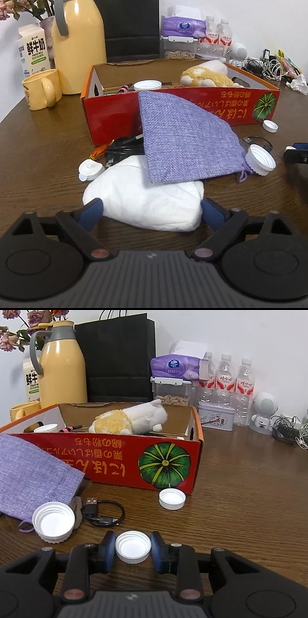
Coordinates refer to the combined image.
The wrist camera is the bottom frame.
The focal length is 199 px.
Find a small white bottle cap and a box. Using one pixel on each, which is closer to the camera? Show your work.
Small white bottle cap: at (133, 549), depth ~ 13.9 cm
Box: at (106, 462), depth ~ 23.5 cm
Depths: 13.9 < 23.5
Answer: small white bottle cap
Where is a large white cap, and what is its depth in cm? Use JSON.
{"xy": [53, 522], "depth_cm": 17.2}
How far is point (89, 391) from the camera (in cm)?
56.5
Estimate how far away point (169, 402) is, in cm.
49.4
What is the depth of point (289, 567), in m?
0.137
